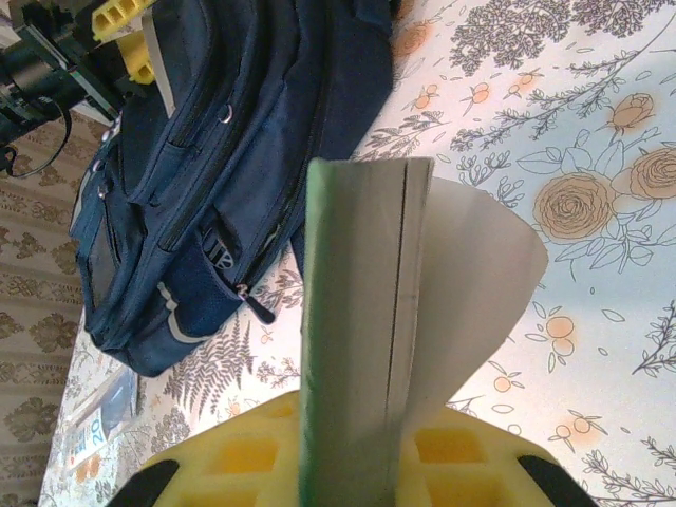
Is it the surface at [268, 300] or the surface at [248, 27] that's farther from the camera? the surface at [268, 300]
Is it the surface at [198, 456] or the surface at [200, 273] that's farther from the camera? the surface at [200, 273]
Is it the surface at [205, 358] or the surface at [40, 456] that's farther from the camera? the surface at [40, 456]
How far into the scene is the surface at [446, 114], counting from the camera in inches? 11.6 inches
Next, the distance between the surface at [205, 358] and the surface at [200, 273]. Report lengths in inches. 4.0 inches
